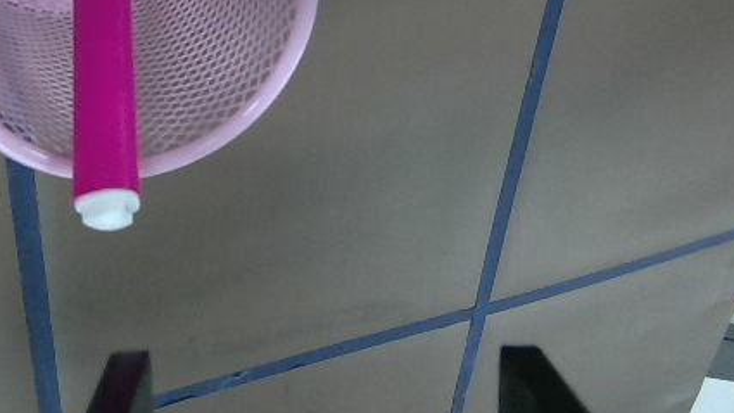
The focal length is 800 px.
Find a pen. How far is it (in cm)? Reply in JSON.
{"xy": [101, 44], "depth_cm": 19.5}
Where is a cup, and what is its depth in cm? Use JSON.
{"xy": [285, 11], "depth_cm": 20.4}
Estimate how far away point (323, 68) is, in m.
0.334
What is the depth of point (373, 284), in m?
0.412
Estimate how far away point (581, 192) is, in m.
0.441
